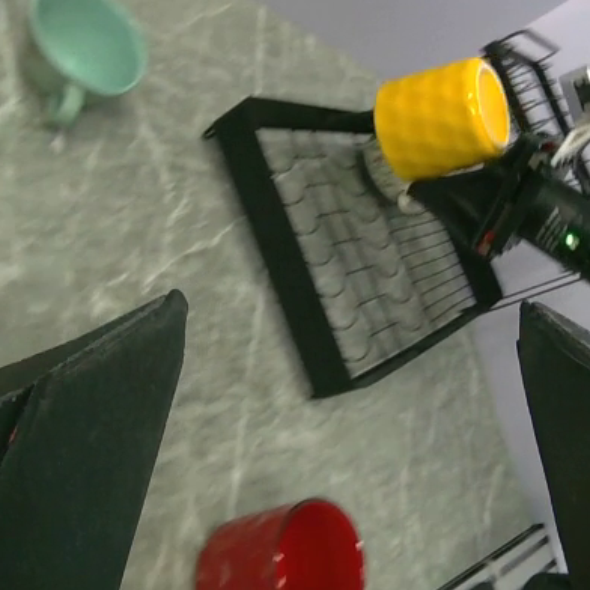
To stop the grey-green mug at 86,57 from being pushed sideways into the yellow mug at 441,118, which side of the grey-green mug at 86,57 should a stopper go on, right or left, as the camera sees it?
right
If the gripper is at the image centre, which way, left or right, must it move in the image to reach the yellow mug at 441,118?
right
